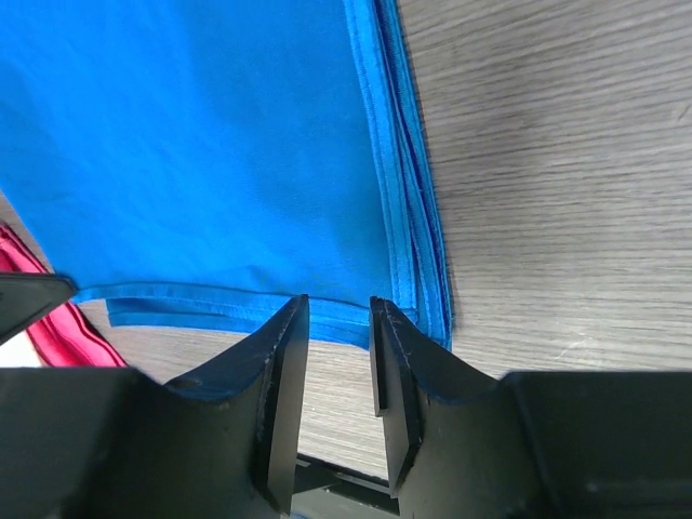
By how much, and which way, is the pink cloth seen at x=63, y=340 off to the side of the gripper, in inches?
Left 10.0 in.
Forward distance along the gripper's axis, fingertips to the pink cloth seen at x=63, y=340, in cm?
10.3 cm.
